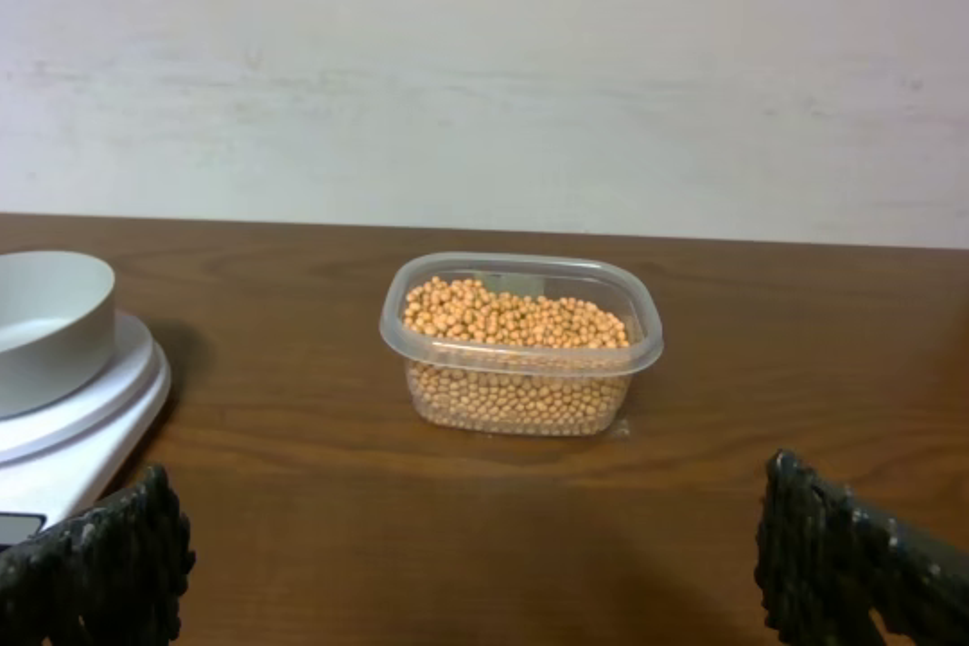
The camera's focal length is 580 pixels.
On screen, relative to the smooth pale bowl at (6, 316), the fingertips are lower.
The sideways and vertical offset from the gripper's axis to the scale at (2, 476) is 23.0 centimetres to the left and 11.9 centimetres down.
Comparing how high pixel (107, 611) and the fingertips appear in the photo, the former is lower.
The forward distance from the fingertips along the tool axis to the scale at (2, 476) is 15.6 centimetres.
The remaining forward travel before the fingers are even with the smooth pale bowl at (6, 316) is 24.6 centimetres.
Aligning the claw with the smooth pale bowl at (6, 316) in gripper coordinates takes 27.9 centimetres to the left and 7.3 centimetres down.
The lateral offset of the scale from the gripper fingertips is 23.0 centimetres to the left.
